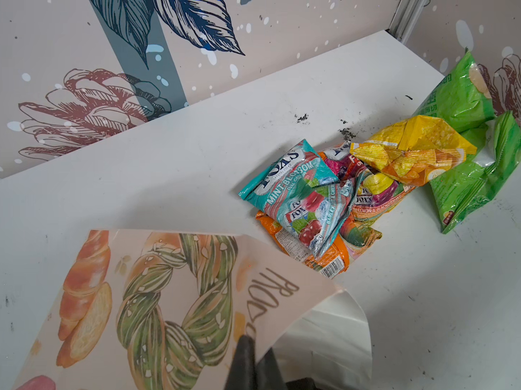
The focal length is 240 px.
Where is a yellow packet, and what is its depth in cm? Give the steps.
Position in the image: (419, 148)
Opposite edges: (399, 122), (428, 181)
Apparent size = sqrt((428 - 399)^2 + (181 - 122)^2) = 66 px
True size ≈ 8.3 cm
Depth = focal length * true size / apparent size = 240 * 8.3 / 66 = 30.2 cm
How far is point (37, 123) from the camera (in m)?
0.405
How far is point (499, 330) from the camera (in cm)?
31.0
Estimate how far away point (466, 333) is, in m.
0.309
